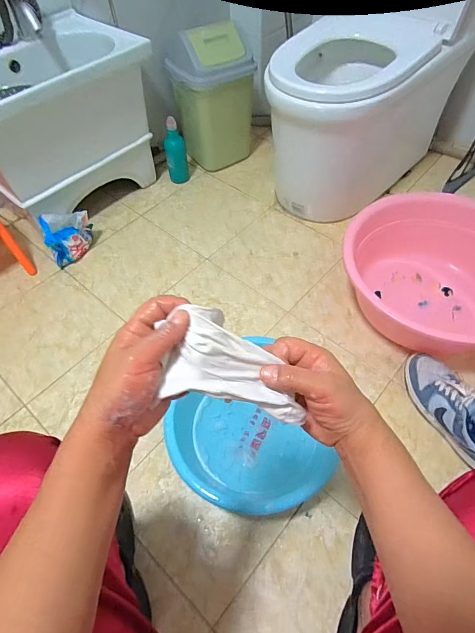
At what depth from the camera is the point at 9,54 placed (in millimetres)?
1015

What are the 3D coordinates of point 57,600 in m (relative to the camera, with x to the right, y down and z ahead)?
(-0.125, 0.197, 0.265)

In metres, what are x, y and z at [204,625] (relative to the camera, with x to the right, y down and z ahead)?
(-0.058, 0.537, 0.666)

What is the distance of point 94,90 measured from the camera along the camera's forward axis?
3.324 ft

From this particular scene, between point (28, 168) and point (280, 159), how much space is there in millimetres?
688

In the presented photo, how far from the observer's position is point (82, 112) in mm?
1029

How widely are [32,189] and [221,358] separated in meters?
0.988

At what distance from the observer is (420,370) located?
86.8 cm

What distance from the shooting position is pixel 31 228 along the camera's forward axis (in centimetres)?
131.4

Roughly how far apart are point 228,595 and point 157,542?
16.3 cm

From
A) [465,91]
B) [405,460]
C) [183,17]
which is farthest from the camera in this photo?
[465,91]

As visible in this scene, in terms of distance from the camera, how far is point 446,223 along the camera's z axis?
1016 mm

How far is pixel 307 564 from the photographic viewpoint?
2.350 ft

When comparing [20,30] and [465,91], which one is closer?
[20,30]

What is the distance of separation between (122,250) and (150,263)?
115 millimetres

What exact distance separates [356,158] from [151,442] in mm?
924

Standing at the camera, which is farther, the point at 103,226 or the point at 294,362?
the point at 103,226

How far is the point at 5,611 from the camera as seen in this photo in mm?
252

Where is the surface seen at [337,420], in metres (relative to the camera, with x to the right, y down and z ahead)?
(0.086, 0.089, 0.327)

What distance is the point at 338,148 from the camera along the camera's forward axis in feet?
3.507

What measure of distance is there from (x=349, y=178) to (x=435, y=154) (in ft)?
1.520

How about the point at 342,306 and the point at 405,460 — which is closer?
the point at 405,460

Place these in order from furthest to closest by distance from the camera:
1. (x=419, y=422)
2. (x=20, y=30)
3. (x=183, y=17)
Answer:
(x=183, y=17) > (x=20, y=30) > (x=419, y=422)
